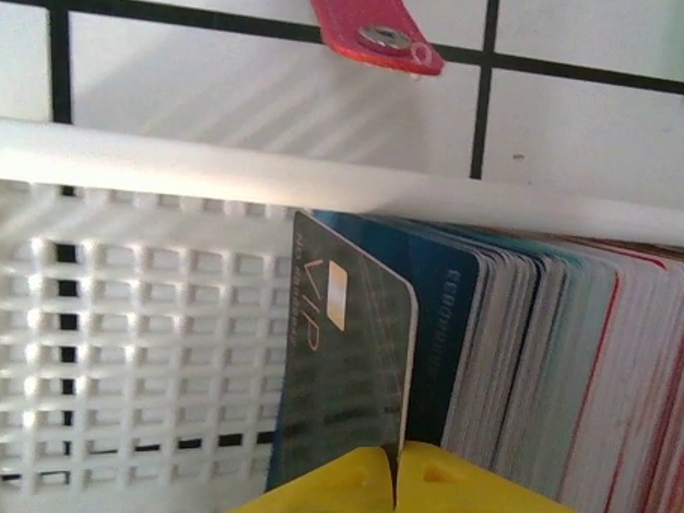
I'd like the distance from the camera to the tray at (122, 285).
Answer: Around 13.3 centimeters.
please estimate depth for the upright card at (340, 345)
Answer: I'd estimate 10.8 centimeters.
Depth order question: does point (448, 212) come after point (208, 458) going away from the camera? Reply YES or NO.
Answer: NO
